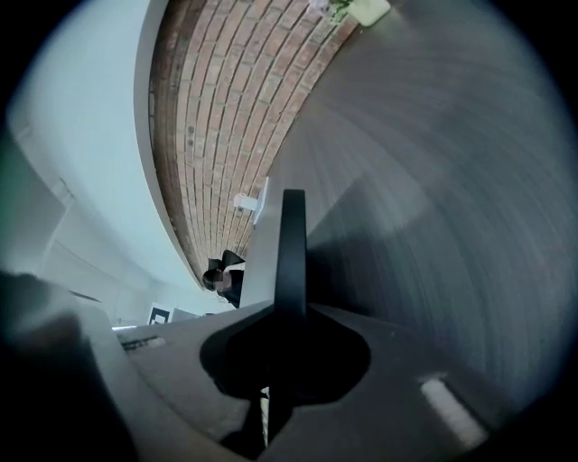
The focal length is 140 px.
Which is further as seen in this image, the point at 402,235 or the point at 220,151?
the point at 220,151

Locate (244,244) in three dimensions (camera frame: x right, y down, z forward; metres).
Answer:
(-0.475, 0.129, 1.373)

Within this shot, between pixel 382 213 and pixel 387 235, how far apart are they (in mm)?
17

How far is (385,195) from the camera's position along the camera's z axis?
8.8 cm

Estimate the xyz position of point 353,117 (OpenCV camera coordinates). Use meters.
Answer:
(0.082, -0.148, 0.137)

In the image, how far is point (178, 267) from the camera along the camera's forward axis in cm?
171.0

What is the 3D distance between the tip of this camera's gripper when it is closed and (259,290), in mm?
256

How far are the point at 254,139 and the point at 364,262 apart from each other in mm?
683

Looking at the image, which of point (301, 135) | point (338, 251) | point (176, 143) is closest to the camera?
point (338, 251)

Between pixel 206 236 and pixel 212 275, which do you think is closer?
pixel 212 275

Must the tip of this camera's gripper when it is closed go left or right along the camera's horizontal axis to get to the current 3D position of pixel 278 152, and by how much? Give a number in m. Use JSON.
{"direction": "left", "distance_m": 0.048}

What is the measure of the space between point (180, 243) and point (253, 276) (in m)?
1.528

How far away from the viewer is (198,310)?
126.92 inches

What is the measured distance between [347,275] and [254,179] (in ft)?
2.510

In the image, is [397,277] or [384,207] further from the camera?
[384,207]

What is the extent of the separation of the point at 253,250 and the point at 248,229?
665mm

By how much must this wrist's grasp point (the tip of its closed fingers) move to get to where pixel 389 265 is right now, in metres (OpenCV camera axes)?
(0.069, -0.032, -0.033)

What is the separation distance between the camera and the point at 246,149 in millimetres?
592

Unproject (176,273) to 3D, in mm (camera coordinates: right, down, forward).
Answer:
(-2108, 786, 2051)

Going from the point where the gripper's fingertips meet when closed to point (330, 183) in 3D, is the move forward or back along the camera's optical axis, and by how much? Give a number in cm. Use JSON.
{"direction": "forward", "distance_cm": 5.3}

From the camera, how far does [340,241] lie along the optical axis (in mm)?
120

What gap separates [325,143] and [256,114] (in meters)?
0.484

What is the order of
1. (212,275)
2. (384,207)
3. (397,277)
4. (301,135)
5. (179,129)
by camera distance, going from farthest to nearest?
(212,275) > (179,129) > (301,135) > (384,207) > (397,277)

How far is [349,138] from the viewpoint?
14.0 cm

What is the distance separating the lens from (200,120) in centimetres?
44.9

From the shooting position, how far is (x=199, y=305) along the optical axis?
3.312 m

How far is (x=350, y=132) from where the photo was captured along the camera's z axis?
13.9 cm
